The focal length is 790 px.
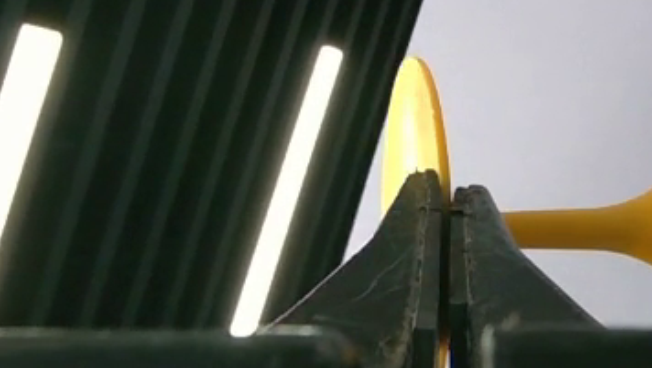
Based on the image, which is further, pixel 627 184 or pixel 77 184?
pixel 77 184

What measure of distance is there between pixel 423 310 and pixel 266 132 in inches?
100.97

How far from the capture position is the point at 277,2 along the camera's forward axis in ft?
8.122

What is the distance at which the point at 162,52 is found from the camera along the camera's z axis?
215.7 centimetres

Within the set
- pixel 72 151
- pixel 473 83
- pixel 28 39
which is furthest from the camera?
pixel 72 151

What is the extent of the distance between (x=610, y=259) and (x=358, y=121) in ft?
7.023

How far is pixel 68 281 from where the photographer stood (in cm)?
228.7

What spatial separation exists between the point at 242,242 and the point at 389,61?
0.846 metres

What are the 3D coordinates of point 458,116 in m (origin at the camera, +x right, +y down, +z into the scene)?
(0.164, -0.083, 0.959)

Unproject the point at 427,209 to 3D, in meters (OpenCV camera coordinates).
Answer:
(0.015, 0.004, 0.118)

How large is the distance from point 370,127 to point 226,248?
721 mm

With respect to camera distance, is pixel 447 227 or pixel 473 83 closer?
pixel 447 227

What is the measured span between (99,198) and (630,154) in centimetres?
169.3

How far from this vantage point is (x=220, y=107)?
7.961ft

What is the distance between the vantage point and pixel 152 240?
238.6 centimetres

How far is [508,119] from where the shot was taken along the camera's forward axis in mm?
922

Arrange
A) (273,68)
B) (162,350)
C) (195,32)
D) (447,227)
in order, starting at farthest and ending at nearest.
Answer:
(273,68), (195,32), (447,227), (162,350)

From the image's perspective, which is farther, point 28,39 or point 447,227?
point 28,39

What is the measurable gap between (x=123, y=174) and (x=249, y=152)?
49.0 centimetres

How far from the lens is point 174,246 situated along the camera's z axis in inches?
99.25

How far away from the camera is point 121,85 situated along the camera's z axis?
2.189 metres

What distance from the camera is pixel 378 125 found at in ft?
9.977

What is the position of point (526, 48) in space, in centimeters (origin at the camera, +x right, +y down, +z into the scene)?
(23.8, -16.0, 90.9)
